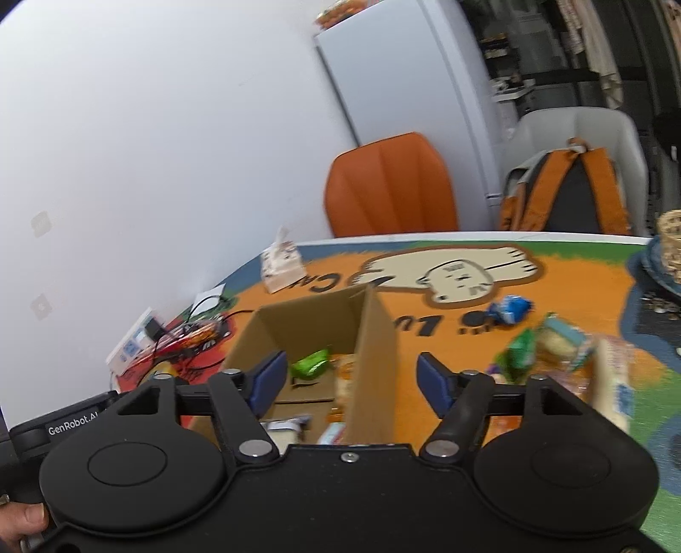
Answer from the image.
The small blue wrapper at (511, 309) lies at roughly 32.8cm from the camera.
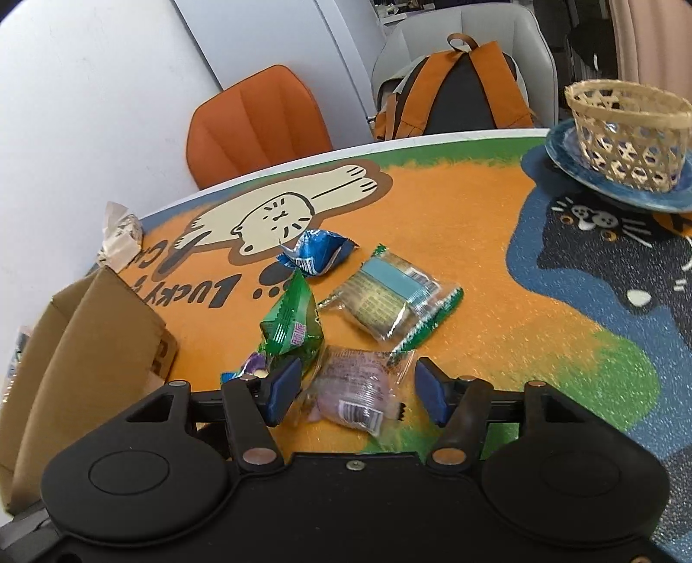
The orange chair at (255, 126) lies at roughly 92.4cm from the camera.
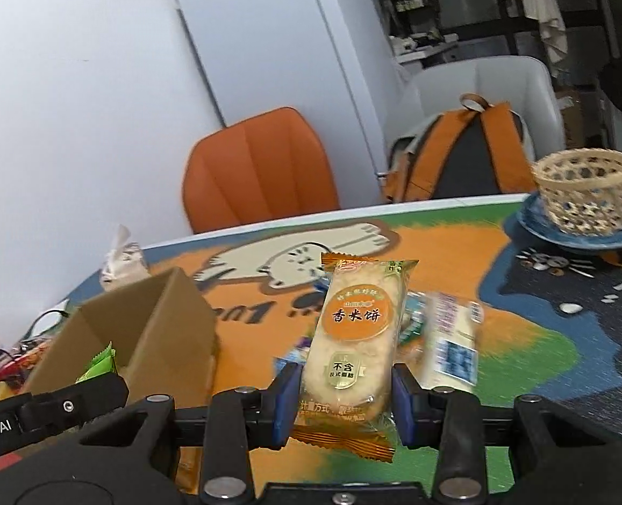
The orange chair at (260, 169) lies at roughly 123.3cm from the camera.
